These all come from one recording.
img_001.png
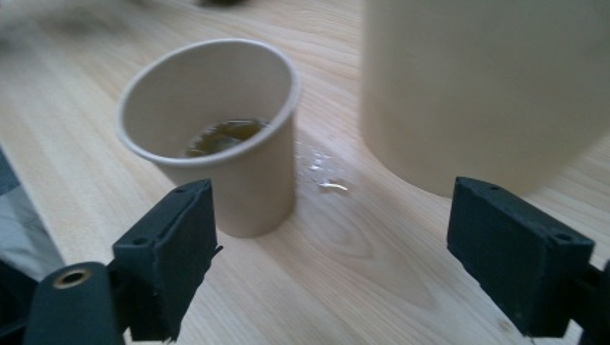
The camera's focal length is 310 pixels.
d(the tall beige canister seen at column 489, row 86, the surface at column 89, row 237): 21.8 cm
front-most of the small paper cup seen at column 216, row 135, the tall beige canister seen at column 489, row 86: the tall beige canister
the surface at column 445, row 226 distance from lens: 17.0 cm
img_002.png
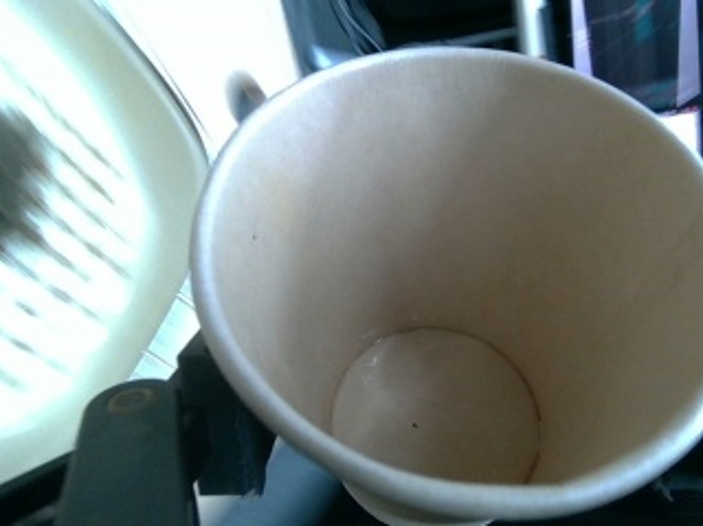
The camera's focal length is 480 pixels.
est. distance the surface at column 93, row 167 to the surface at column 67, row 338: 5.8 cm
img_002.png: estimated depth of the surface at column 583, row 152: 8.2 cm
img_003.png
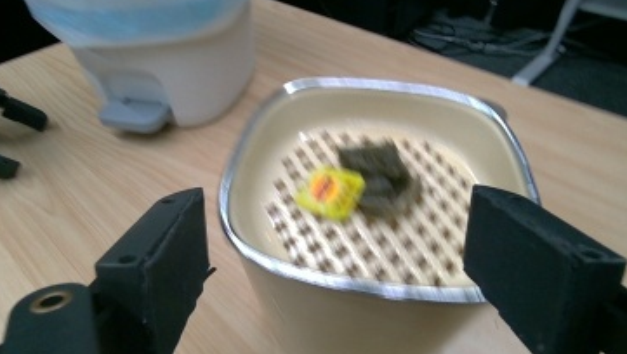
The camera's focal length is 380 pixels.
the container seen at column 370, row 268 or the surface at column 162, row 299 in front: the surface at column 162, row 299
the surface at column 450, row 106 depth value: 22.6 cm
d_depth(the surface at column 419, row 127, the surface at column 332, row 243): 5.3 cm
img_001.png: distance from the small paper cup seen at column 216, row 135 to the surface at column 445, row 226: 13.4 cm
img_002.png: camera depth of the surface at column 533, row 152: 8.9 cm
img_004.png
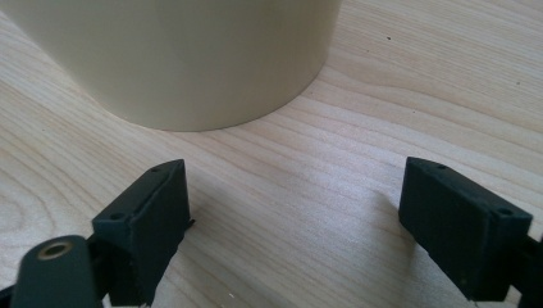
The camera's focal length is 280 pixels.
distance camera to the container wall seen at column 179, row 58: 8.3 cm
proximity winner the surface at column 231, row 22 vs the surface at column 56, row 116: the surface at column 231, row 22
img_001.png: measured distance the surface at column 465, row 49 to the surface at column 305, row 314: 13.1 cm
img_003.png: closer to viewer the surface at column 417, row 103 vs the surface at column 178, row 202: the surface at column 178, row 202
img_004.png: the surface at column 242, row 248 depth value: 9.6 cm
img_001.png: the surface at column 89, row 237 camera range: 18.2 cm
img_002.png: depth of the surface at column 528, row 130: 8.7 cm
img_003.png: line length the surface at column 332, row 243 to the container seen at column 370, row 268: 2.2 cm
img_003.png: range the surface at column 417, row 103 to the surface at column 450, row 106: 1.9 cm
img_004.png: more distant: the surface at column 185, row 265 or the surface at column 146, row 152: the surface at column 146, row 152
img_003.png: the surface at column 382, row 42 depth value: 55.2 cm
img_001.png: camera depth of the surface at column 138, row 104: 13.2 cm
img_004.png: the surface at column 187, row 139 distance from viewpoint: 11.8 cm
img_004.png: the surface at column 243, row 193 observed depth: 10.6 cm
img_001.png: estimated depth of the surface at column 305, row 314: 14.9 cm
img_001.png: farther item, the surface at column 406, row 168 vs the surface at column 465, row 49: the surface at column 406, row 168
